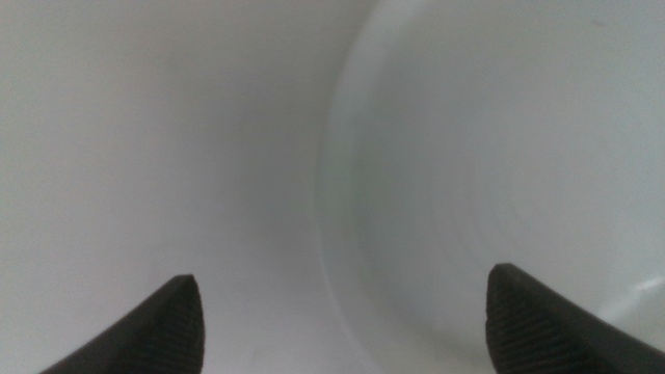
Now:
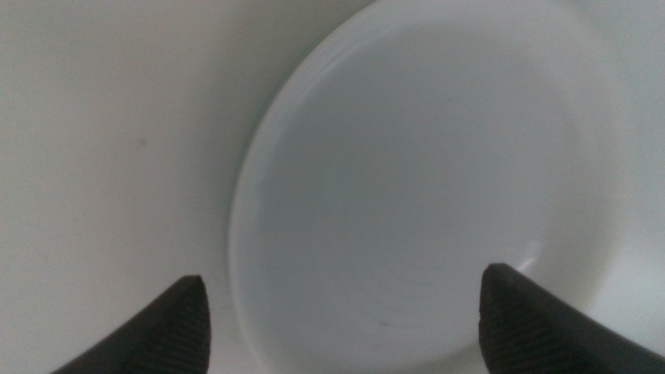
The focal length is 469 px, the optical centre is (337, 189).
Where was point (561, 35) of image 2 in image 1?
out of view
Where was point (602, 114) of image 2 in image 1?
out of view
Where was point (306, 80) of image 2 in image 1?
out of view
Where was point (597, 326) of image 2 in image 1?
on the gripper
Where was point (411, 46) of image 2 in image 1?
out of view
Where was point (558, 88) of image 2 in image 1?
out of view
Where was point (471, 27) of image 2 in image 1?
out of view
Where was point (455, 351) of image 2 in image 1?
out of view
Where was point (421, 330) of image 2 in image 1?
out of view
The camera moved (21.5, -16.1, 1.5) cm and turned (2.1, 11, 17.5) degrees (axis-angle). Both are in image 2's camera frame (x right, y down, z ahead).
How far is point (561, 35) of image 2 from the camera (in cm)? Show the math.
In image 1: out of view, so can't triangulate
Depth by eye ≈ 22.8 cm
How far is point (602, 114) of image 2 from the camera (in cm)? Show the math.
In image 1: out of view, so can't triangulate
Depth by eye ≈ 24.8 cm
